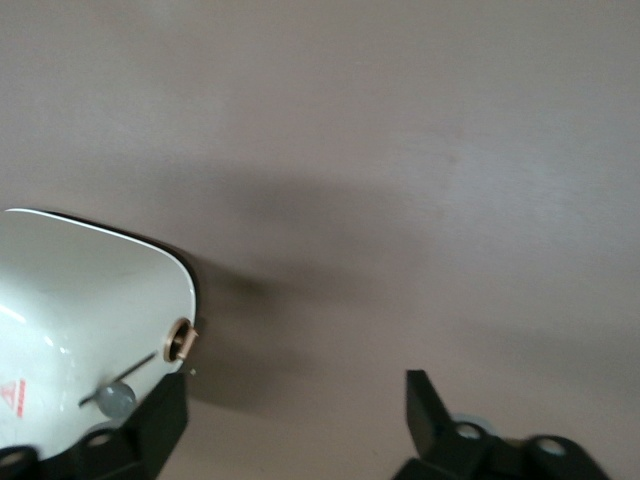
Seen from the camera, the spot at 340,408 lies at a depth of 36.9 cm.
The spot at 129,212 has a depth from the camera of 37.9 cm.
From the lens, the spot at 539,218 is about 32.0 cm away.
Between the spot at 226,173 and the spot at 461,462, the one that lies farther from the camera is the spot at 226,173.
The segment joining the spot at 606,458 and the spot at 539,218 has a length of 22.0 cm.
The range from the camera to the spot at 622,275 is 31.5 cm.
Along the camera's viewing axis, the spot at 606,458 is 33.5 cm out.
